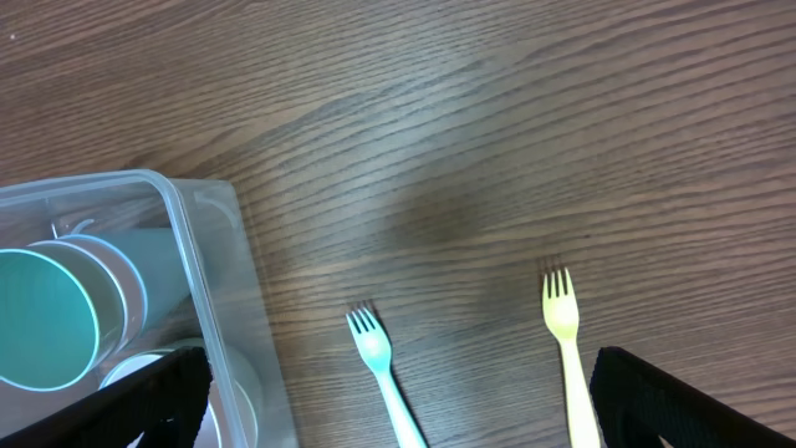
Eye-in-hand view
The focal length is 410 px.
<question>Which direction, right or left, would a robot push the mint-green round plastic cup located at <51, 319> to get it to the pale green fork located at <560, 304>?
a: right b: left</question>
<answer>a</answer>
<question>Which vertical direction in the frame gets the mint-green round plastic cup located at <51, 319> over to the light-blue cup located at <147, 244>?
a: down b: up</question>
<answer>b</answer>
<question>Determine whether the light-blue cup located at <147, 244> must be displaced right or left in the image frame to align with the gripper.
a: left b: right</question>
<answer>b</answer>
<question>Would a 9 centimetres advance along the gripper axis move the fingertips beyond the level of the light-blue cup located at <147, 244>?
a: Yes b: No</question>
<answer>b</answer>
